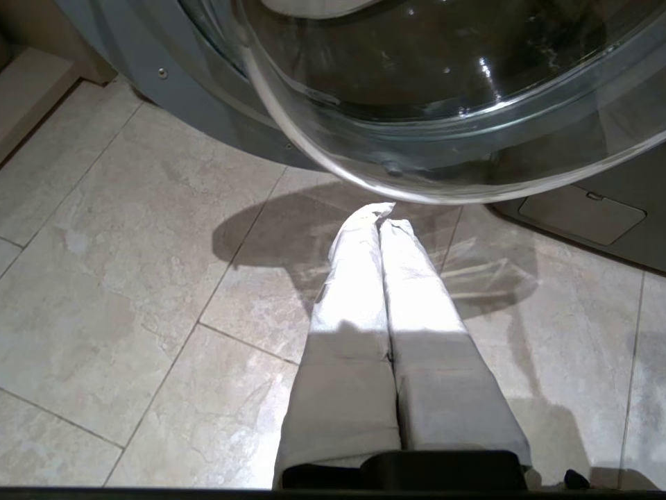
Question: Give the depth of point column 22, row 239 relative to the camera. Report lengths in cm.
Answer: 79.3 cm or so.

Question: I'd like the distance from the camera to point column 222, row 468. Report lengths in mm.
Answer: Maybe 633 mm.

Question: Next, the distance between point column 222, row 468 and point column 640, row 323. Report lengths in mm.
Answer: Close to 709 mm.

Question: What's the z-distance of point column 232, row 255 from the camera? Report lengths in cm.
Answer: Its depth is about 77.6 cm.

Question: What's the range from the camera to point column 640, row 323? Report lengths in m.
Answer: Close to 0.749 m.

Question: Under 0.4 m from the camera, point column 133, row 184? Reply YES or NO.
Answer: NO

